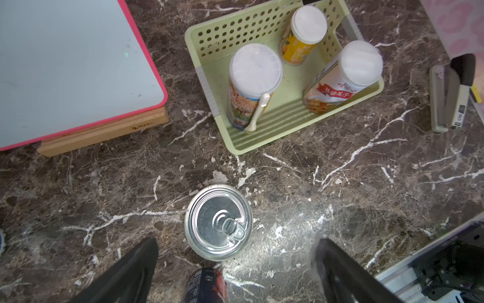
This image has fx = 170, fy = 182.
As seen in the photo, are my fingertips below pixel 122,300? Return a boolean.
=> False
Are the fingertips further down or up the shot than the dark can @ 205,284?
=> Up
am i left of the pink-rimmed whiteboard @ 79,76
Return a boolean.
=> False
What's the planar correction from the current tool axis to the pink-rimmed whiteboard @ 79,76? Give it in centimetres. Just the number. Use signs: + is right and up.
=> -18.9, 7.1
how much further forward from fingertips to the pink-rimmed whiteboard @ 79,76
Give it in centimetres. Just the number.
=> 15.8
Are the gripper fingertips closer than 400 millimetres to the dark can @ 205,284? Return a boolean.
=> True
